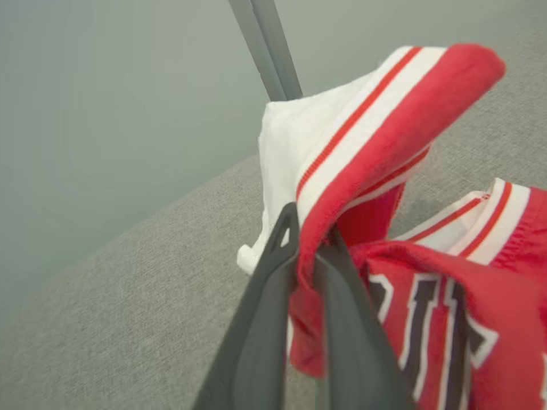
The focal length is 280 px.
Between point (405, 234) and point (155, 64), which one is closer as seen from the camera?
point (405, 234)

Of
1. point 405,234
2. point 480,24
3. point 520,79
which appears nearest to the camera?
point 405,234

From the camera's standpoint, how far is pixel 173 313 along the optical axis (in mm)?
144

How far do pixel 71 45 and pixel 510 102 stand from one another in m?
0.501

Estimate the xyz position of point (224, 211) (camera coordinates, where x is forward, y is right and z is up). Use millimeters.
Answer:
(178, -30, -4)

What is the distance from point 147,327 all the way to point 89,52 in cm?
41.8

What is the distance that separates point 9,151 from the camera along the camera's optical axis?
0.414 meters

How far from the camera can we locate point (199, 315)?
0.453 ft

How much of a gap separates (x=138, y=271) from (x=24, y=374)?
0.270 feet

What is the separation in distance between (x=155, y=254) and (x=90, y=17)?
383 millimetres

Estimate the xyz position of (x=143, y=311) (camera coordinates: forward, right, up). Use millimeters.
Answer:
(152, -68, -56)

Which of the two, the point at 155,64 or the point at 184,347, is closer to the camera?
the point at 184,347

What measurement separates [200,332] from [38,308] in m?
0.127

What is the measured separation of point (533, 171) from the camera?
0.134m

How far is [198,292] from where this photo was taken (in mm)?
146

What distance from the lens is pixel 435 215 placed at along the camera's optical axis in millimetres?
133

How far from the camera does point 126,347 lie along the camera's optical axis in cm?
14.4

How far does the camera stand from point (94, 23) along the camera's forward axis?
37.7 centimetres

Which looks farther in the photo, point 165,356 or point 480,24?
point 480,24

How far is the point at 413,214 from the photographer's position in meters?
0.137

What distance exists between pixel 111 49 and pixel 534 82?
49.4 cm

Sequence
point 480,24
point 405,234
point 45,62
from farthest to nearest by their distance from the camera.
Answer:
point 45,62 > point 480,24 > point 405,234

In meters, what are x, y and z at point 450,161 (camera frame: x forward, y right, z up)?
(0.150, 0.101, 0.025)
